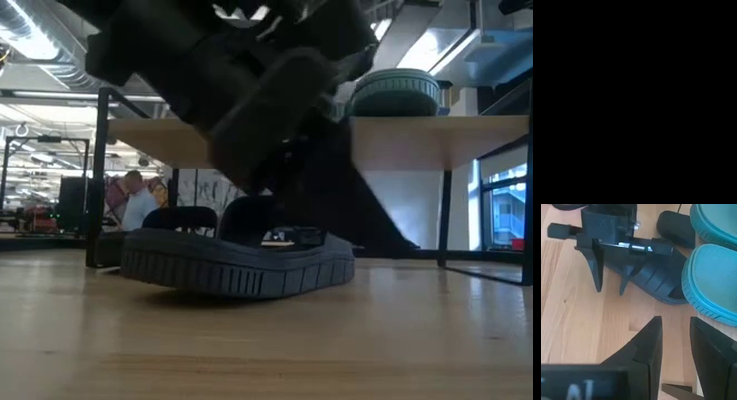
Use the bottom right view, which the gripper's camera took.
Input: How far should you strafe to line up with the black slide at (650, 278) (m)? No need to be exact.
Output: Left by 0.03m.
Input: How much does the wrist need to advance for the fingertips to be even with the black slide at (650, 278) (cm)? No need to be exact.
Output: 21cm.
